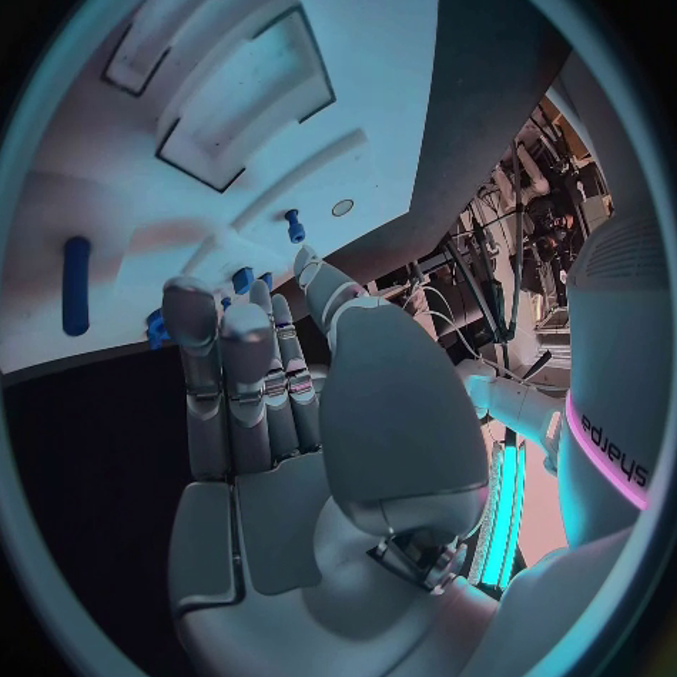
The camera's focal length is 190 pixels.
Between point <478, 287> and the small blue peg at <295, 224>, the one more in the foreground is the small blue peg at <295, 224>.
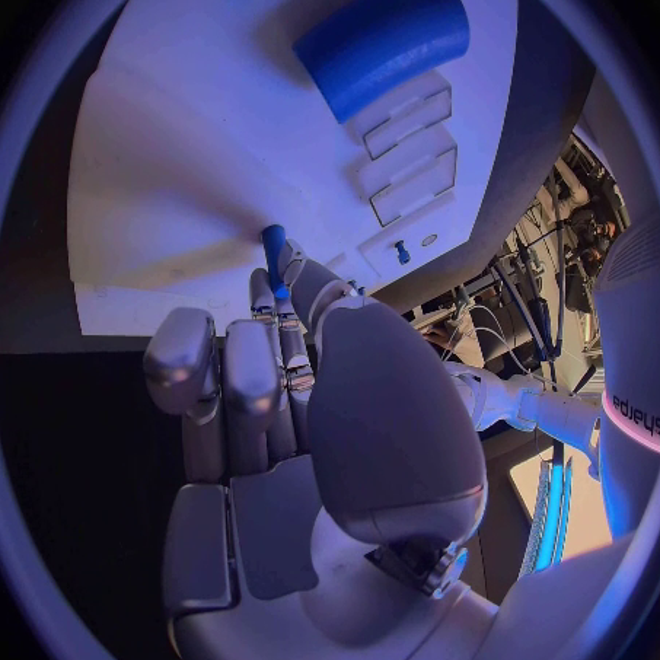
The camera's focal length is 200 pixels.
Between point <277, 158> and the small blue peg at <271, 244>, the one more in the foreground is point <277, 158>.
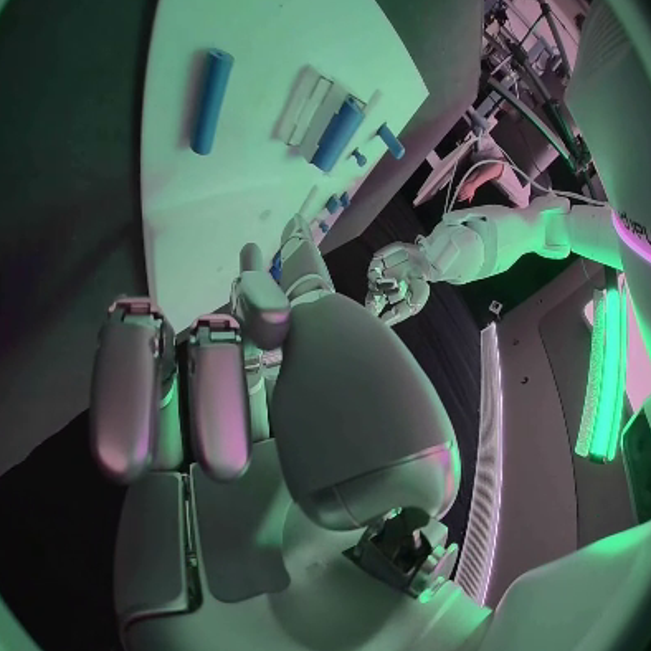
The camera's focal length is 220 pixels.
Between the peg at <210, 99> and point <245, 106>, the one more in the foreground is the peg at <210, 99>.
